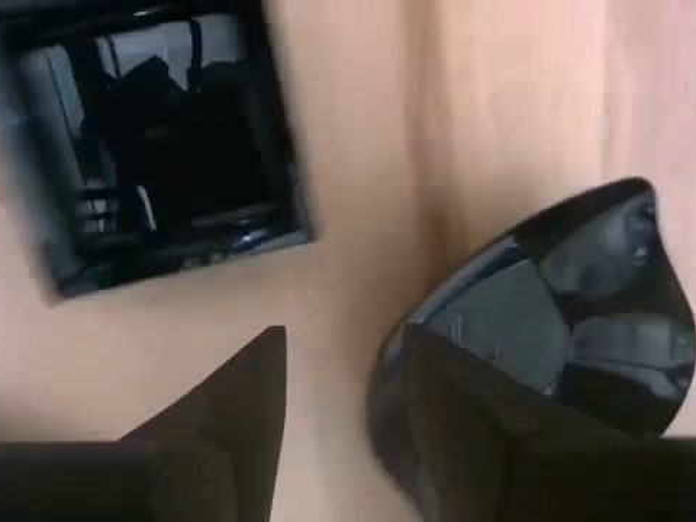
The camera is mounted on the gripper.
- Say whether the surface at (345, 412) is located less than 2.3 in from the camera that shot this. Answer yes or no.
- no
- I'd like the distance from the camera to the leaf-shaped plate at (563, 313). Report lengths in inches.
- The depth is 4.7 in.
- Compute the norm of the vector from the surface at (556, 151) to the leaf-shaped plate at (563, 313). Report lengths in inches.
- My estimate is 1.9 in.
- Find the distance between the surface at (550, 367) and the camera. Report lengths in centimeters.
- I'd estimate 12.3 cm.
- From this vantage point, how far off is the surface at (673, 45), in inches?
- It's about 5.4 in away.
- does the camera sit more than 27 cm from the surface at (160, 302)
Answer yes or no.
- no
